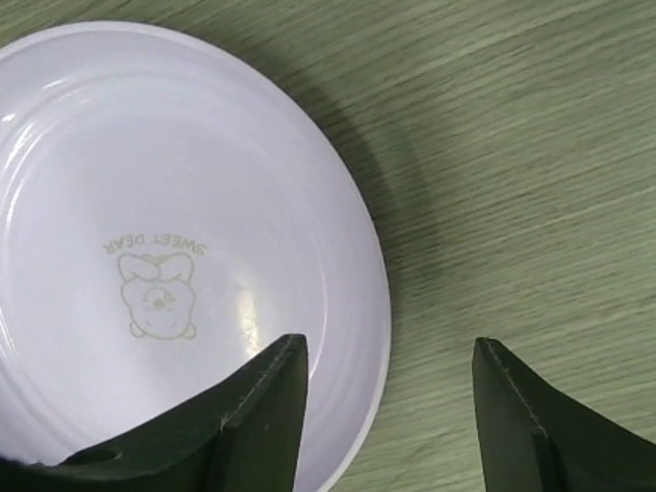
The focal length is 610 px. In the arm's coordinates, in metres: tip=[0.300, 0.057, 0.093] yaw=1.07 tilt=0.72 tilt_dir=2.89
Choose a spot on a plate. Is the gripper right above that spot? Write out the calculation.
Plate: pixel (126, 212)
Where the gripper would land: (434, 290)
Offset right in the picture ≈ -0.120 m
Offset up in the picture ≈ 0.027 m
Picture right, in the arm's axes = (cos(yaw), sin(yaw)) = (cos(1.07), sin(1.07)) = (0.480, 0.877)
Picture up, in the arm's axes = (-sin(yaw), cos(yaw)) = (-0.877, 0.480)
Move = offset right × picture right + offset up × picture up = -0.120 × (0.480, 0.877) + 0.027 × (-0.877, 0.480) = (-0.081, -0.092) m
New position = tip + move = (0.300, 0.057) + (-0.081, -0.092) = (0.219, -0.035) m
Length of the move = √((-0.081)² + (-0.092)²) = 0.123 m
Lined up (within 0.02 m)? 0.123 ≥ 0.02, so no
